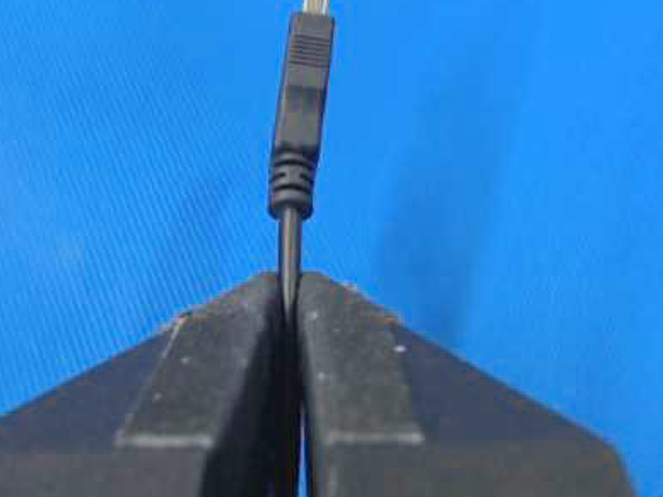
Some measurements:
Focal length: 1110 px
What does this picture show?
A gripper with two dark fingers is holding a black cable with a connector on its end in front of a bright blue background.
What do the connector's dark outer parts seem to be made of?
Black plastic or rubber
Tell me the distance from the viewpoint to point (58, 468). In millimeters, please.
~75 millimeters
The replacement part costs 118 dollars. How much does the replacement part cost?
The replacement part costs 118 dollars.
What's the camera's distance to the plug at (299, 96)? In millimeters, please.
~166 millimeters
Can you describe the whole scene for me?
Two dark gripper fingers reach in from the bottom of the picture and pinch a thin black cable between their tips. The cable ends in a black connector that points toward the top, where its metal tip is cut off by the edge. Behind everything is a bright blue surface with fine diagonal lines and some soft shadows.
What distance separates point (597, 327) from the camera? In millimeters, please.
~211 millimeters
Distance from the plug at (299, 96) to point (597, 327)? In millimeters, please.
~80 millimeters
